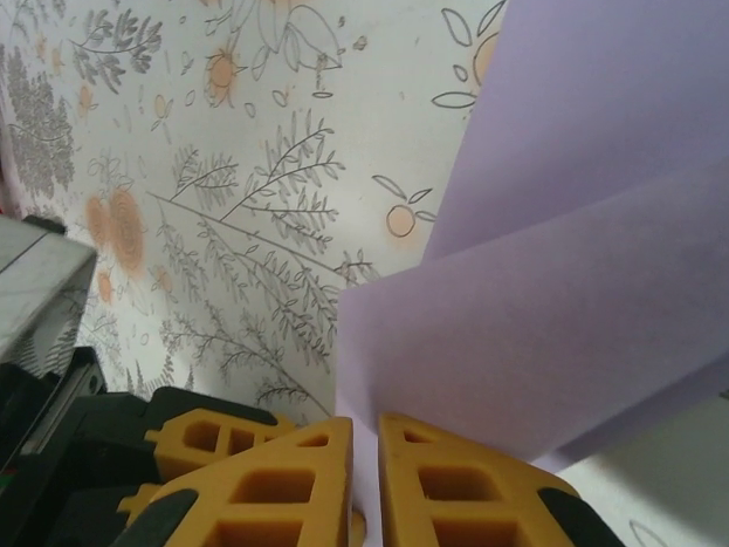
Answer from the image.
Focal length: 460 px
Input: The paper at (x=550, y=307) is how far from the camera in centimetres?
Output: The scene depth at the paper at (x=550, y=307) is 6.9 centimetres.
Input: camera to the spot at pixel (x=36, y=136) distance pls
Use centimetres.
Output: Along the camera's viewing axis, the spot at pixel (x=36, y=136) is 32.0 centimetres out.
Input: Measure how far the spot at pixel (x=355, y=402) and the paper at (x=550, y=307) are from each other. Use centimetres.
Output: The estimated distance from the paper at (x=550, y=307) to the spot at pixel (x=355, y=402) is 4.5 centimetres.
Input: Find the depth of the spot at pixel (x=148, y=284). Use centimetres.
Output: The spot at pixel (x=148, y=284) appears at a camera distance of 22.9 centimetres.
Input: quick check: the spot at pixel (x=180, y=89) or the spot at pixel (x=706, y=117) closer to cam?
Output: Between the spot at pixel (x=180, y=89) and the spot at pixel (x=706, y=117), the one more in the foreground is the spot at pixel (x=706, y=117).
